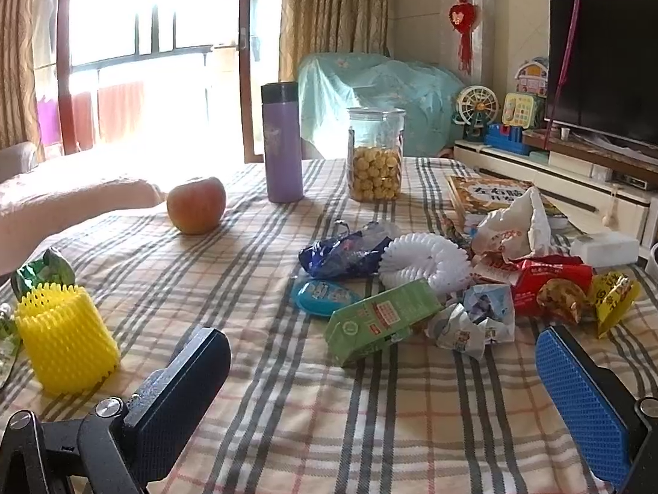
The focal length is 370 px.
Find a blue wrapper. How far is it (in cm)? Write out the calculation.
Location: (338, 255)
Edge pixels: (341, 232), (357, 277)
Apparent size = √((357 - 341)² + (277 - 232)²) = 48 px
True size ≈ 4.7 cm
Distance = focal length × true size / apparent size = 370 × 4.7 / 48 = 36.2 cm
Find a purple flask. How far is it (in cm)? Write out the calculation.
Location: (282, 144)
Edge pixels: (263, 144), (301, 142)
Apparent size = √((301 - 263)² + (144 - 142)²) = 38 px
True size ≈ 6.2 cm
Distance = focal length × true size / apparent size = 370 × 6.2 / 38 = 60.4 cm
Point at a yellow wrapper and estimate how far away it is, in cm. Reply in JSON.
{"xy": [614, 297], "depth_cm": 28.5}
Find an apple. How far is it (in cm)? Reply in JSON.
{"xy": [196, 204], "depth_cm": 47.4}
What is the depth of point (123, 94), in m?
2.907
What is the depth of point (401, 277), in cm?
33.5
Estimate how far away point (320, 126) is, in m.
2.296
